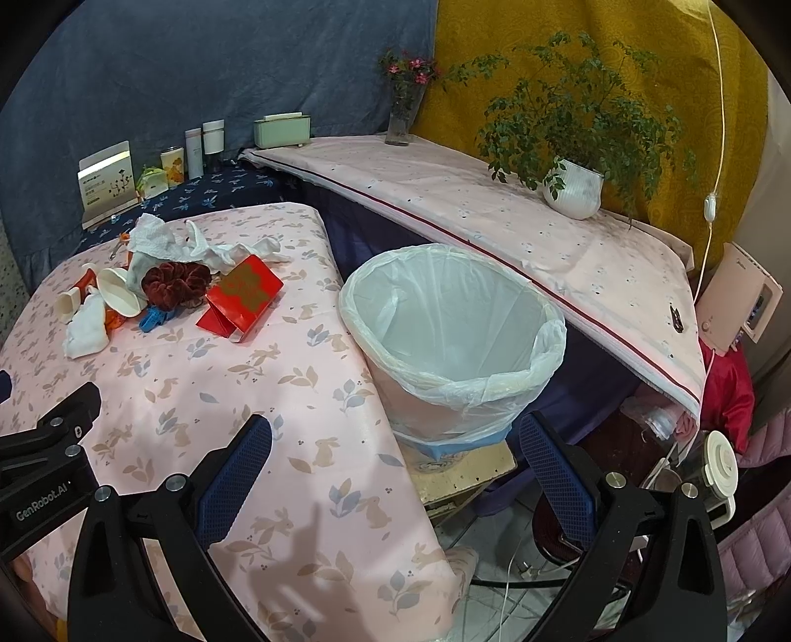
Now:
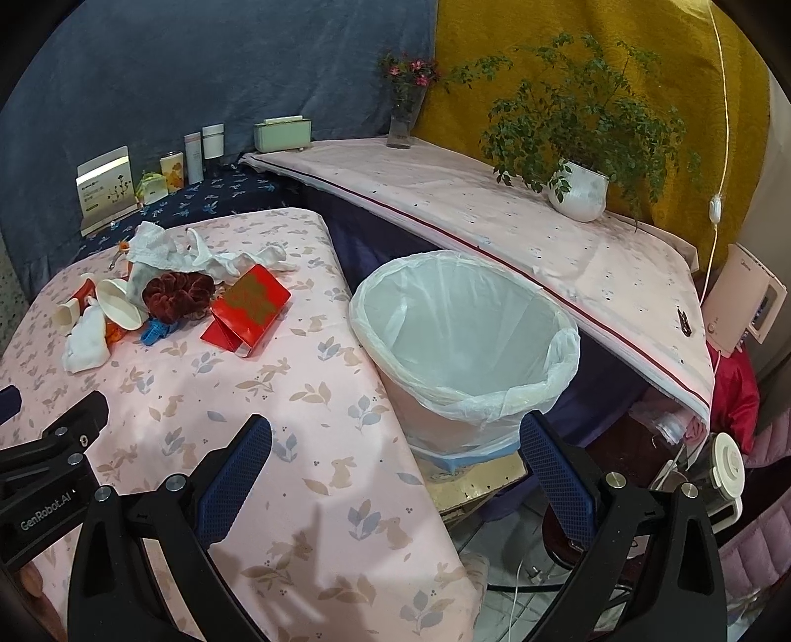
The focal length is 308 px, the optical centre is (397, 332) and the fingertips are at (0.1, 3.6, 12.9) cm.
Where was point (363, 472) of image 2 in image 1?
[345, 452]
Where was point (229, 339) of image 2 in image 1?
[224, 326]
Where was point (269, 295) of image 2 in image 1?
[263, 284]
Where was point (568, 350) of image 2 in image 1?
[554, 341]
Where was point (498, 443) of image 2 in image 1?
[482, 430]
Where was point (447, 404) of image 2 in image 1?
[429, 388]
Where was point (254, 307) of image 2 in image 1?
[248, 295]
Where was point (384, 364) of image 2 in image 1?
[370, 350]
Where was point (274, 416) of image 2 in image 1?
[263, 398]
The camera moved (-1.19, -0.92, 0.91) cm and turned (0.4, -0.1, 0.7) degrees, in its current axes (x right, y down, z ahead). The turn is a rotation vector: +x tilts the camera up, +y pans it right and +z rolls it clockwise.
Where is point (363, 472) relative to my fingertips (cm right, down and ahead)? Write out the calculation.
Match in image 1: (345, 452)
Lens distortion: too large to triangulate
Depth by eye ≈ 19.8 cm
Right of the camera ≈ -2.4 cm
Down from the camera ≈ 9.8 cm
Offset = (right, down, depth) - fingertips = (-2.4, 9.8, 19.8) - (0.1, 3.6, 12.9) = (-2.5, 6.2, 6.9) cm
Would closing now pinch that exact spot? no
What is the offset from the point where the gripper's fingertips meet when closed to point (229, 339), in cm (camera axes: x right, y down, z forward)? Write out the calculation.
Match in image 1: (224, 326)
Lens distortion: too large to triangulate
Depth by eye ≈ 26.6 cm
Right of the camera ≈ -16.2 cm
Down from the camera ≈ 0.7 cm
Offset = (right, down, depth) - fingertips = (-16.2, 0.7, 26.6) - (0.1, 3.6, 12.9) = (-16.3, -2.9, 13.7) cm
Would closing now pinch that exact spot? no
